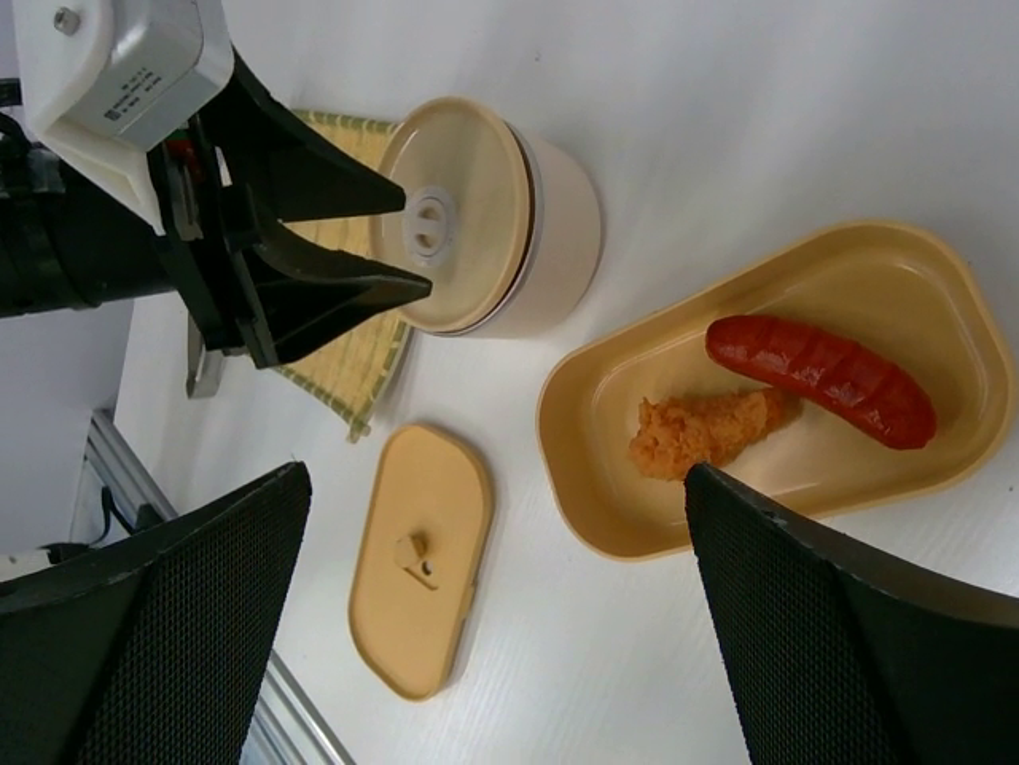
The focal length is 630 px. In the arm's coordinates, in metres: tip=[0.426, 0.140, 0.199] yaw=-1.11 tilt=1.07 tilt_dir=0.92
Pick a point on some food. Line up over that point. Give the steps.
Food: pixel (685, 431)
Spot straight below the gripper: (714, 445)
Gap right in the picture ≈ -0.012 m
Gap up in the picture ≈ 0.006 m
Picture right, in the arm's axes = (cos(yaw), sin(yaw)) = (cos(-1.11), sin(-1.11)) = (0.445, -0.896)
Picture up, in the arm's axes = (-sin(yaw), cos(yaw)) = (0.896, 0.445)
Move = gap right * picture right + gap up * picture up = -0.012 * (0.445, -0.896) + 0.006 * (0.896, 0.445) = (0.000, 0.013) m
Goal = tip + move = (0.426, 0.140) + (0.000, 0.013) = (0.426, 0.153) m
Length of the move = sqrt(0.000^2 + 0.013^2) = 0.013 m
Lined up already (within 0.02 m)? 0.013 < 0.02, so yes
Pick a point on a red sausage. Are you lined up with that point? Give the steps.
Red sausage: pixel (793, 357)
Spot straight below the gripper: (714, 445)
Gap right in the picture ≈ 0.033 m
Gap up in the picture ≈ 0.036 m
Picture right, in the arm's axes = (cos(yaw), sin(yaw)) = (cos(-1.11), sin(-1.11)) = (0.445, -0.896)
Picture up, in the arm's axes = (-sin(yaw), cos(yaw)) = (0.896, 0.445)
Move = gap right * picture right + gap up * picture up = 0.033 * (0.445, -0.896) + 0.036 * (0.896, 0.445) = (0.047, -0.014) m
Goal = tip + move = (0.426, 0.140) + (0.047, -0.014) = (0.473, 0.126) m
Length of the move = sqrt(0.047^2 + (-0.014)^2) = 0.049 m
Lined up (within 0.02 m)? 0.049 >= 0.02, so no
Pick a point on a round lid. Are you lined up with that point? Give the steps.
Round lid: pixel (462, 231)
Spot straight below the gripper: (714, 445)
Gap right in the picture ≈ -0.110 m
Gap up in the picture ≈ 0.100 m
Picture right, in the arm's axes = (cos(yaw), sin(yaw)) = (cos(-1.11), sin(-1.11)) = (0.445, -0.896)
Picture up, in the arm's axes = (-sin(yaw), cos(yaw)) = (0.896, 0.445)
Move = gap right * picture right + gap up * picture up = -0.110 * (0.445, -0.896) + 0.100 * (0.896, 0.445) = (0.041, 0.143) m
Goal = tip + move = (0.426, 0.140) + (0.041, 0.143) = (0.467, 0.283) m
Length of the move = sqrt(0.041^2 + 0.143^2) = 0.149 m
Lined up (within 0.02 m)? 0.149 >= 0.02, so no
